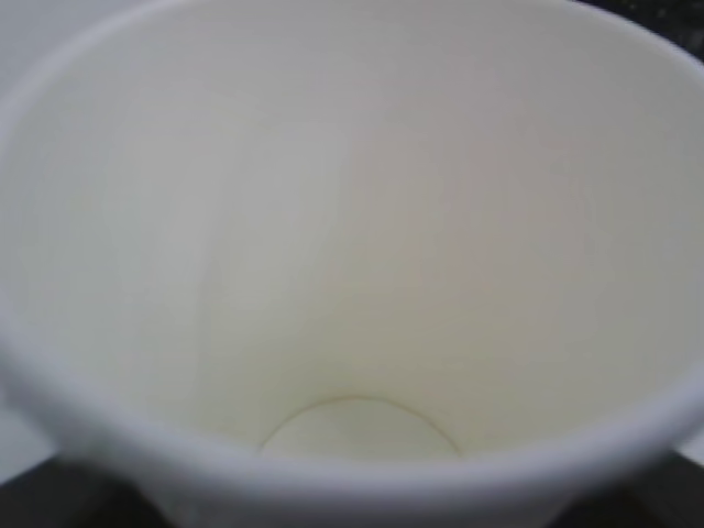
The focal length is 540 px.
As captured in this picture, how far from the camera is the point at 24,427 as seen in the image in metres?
0.20

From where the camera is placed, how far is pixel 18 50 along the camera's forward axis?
1.225 feet
